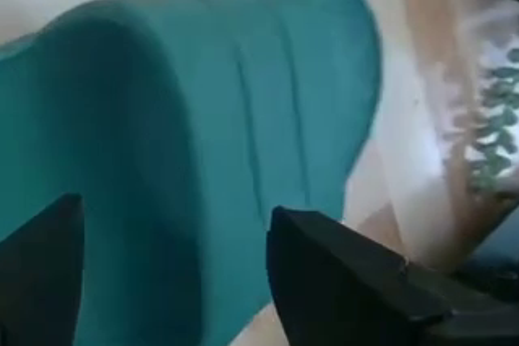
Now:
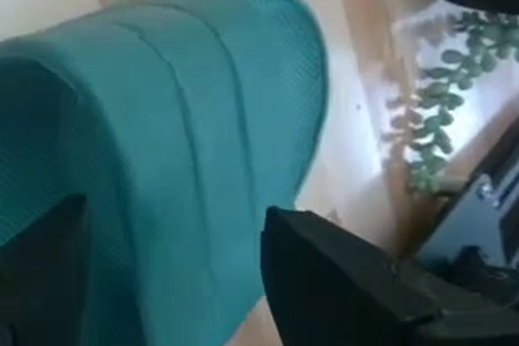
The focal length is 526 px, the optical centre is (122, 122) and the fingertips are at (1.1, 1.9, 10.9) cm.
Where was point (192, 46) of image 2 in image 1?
[255, 28]
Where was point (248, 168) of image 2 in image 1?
[301, 149]
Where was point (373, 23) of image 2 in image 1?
[435, 22]
